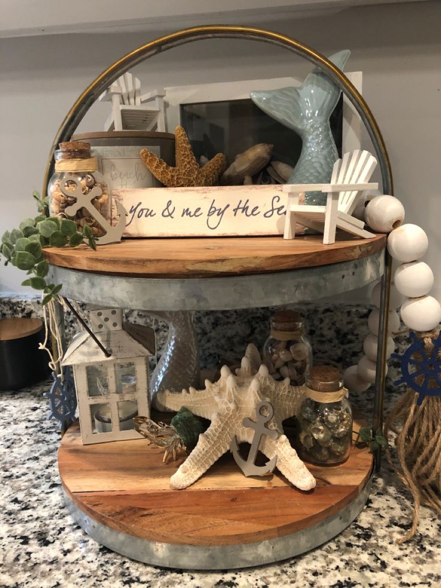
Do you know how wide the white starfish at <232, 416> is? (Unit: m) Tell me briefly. The white starfish at <232, 416> measures 0.147 meters across.
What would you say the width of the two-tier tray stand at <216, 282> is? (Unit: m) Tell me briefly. The physical width of the two-tier tray stand at <216, 282> comes out to 0.298 meters.
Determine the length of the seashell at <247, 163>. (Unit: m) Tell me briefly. The length of the seashell at <247, 163> is about 0.069 meters.
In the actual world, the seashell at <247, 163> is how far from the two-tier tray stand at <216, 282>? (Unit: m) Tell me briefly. Going straight from the seashell at <247, 163> to the two-tier tray stand at <216, 282> covers 0.221 meters.
